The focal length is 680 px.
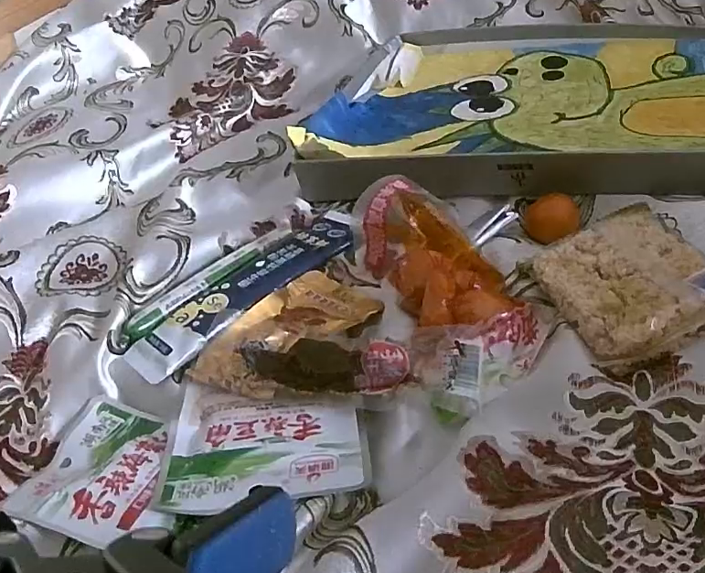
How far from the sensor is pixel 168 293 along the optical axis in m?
0.415

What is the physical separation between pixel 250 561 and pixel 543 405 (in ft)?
0.699

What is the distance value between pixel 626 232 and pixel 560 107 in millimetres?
227

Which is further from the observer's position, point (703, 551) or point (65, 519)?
point (65, 519)

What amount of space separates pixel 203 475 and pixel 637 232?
25.5 cm

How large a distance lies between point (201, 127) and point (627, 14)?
433 mm

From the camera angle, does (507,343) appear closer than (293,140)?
Yes

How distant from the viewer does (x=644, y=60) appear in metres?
0.556

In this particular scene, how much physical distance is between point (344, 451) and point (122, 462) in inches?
4.34

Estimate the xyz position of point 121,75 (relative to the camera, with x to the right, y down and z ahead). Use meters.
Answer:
(-0.281, -0.244, 0.743)

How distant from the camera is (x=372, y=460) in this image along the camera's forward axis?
0.292 meters

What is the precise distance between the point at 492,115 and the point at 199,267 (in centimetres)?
27.2

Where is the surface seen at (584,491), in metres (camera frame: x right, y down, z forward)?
(0.087, 0.079, 0.240)

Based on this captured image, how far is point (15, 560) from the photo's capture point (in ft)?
0.254

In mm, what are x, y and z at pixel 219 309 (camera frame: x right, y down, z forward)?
(-78, 13, 392)

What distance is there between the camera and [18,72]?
67.9 centimetres

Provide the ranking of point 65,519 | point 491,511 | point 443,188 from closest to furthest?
1. point 491,511
2. point 65,519
3. point 443,188

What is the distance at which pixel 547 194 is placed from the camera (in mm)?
416

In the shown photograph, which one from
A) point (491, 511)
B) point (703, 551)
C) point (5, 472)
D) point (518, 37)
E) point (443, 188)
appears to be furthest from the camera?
point (518, 37)

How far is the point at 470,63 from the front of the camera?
630 millimetres

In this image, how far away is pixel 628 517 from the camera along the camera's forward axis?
0.226 meters

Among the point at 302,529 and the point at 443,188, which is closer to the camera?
the point at 302,529

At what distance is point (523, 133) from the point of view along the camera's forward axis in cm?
51.7
